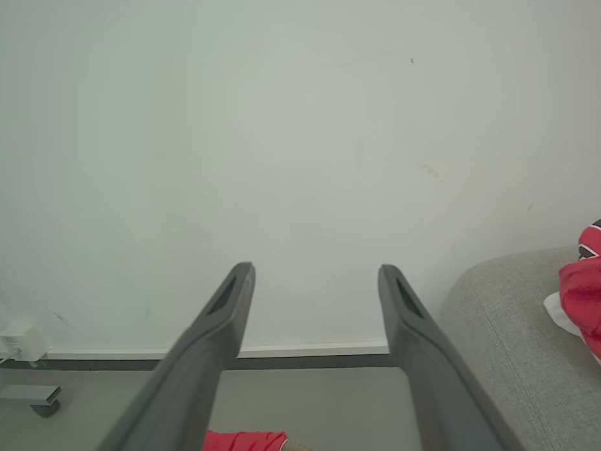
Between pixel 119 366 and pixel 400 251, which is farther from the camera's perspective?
pixel 119 366

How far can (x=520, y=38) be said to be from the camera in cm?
41.9

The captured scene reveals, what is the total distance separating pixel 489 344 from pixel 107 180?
27.15 inches

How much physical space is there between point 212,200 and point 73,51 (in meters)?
0.33

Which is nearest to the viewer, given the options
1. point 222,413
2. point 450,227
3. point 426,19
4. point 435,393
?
point 435,393

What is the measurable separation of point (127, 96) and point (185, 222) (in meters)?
0.23

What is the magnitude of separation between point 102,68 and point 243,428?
0.71 meters

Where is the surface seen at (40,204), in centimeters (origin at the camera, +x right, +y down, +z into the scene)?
(-54.8, -4.3, 67.6)

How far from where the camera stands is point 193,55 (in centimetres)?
51.2

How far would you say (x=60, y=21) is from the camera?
1.734 feet

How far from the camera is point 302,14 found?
46.3 cm

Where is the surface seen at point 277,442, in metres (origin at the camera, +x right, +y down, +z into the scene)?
(-0.034, 0.307, 0.413)

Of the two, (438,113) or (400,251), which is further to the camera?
(400,251)

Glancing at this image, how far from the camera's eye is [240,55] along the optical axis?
19.68 inches

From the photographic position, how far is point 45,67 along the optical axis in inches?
22.13

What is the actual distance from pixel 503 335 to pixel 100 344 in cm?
93.2

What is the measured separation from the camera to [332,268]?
0.61m

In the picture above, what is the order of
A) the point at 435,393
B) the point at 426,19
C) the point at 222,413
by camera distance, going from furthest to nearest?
the point at 222,413 > the point at 426,19 > the point at 435,393

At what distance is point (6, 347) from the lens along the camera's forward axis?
0.82m

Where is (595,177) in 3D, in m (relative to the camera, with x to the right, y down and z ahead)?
(0.471, -0.079, 0.463)

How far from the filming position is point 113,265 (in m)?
0.71

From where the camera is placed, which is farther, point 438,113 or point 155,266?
point 155,266

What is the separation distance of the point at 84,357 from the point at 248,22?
90.4cm
